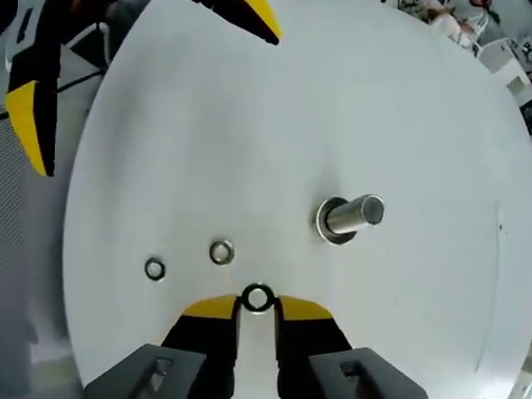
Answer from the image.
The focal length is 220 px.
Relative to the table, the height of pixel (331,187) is 0 cm.
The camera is 17 cm above the table.
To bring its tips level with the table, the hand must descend 4 cm.
